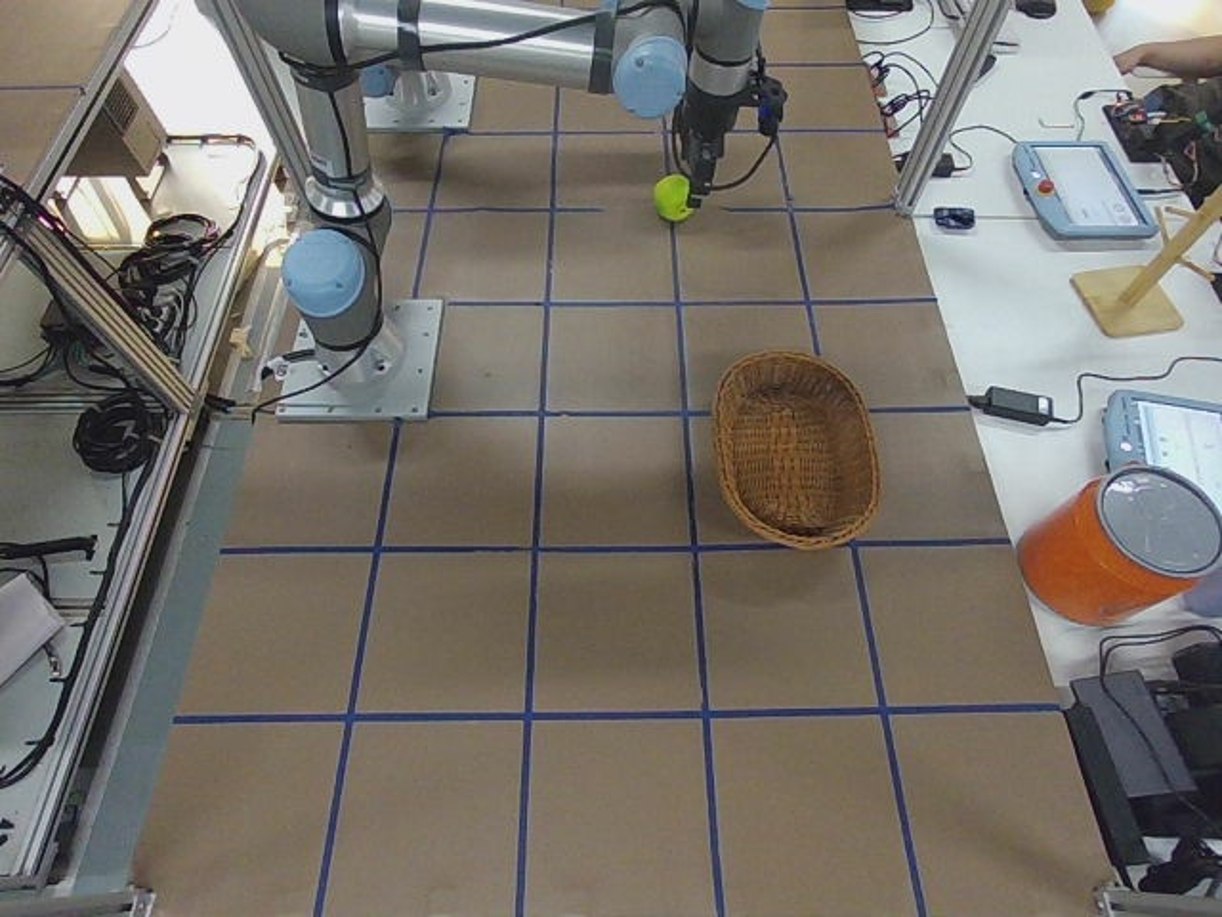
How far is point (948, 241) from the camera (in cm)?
147.6
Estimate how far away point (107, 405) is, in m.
1.95
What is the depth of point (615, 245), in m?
1.38
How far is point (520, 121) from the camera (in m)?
1.57
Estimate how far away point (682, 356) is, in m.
1.24
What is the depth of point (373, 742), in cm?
93.3
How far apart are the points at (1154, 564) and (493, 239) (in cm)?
118.9
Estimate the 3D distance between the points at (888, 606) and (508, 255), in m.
0.92
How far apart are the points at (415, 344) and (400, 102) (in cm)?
66.0
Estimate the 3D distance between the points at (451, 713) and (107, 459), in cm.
151.6
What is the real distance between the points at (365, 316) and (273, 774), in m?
0.65
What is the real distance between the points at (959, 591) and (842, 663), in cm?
21.2
